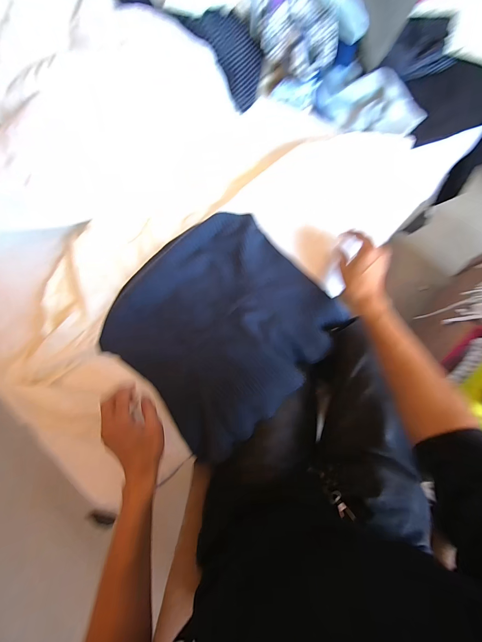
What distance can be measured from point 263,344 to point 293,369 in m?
0.075

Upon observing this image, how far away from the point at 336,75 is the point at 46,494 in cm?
177.9

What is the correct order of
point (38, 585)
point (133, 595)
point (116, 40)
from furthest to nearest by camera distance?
point (38, 585) → point (116, 40) → point (133, 595)

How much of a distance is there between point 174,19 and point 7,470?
1608 millimetres

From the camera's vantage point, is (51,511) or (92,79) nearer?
(92,79)

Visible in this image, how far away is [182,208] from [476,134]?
70.2 cm

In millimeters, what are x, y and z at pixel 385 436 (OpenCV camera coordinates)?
(240, 191, 461)

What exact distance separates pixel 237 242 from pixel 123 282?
23.4cm

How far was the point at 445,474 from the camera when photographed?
319 mm

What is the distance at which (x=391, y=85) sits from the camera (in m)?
0.582

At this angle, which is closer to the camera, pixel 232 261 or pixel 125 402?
pixel 125 402

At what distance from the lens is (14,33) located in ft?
1.794

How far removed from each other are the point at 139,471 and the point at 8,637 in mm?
1388

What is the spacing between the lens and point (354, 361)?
1.785ft

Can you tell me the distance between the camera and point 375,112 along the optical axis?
0.588 meters

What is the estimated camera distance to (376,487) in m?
0.441

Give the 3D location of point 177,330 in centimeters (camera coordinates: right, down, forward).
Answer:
(-11.9, 1.9, 52.3)

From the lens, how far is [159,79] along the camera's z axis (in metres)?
0.514

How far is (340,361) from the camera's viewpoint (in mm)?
556

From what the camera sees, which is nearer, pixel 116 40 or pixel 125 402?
pixel 125 402

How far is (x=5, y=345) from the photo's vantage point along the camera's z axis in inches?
21.42

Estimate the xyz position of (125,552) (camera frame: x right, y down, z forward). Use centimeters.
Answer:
(-15.0, 30.0, 36.1)

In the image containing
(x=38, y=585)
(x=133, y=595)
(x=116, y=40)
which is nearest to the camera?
(x=133, y=595)
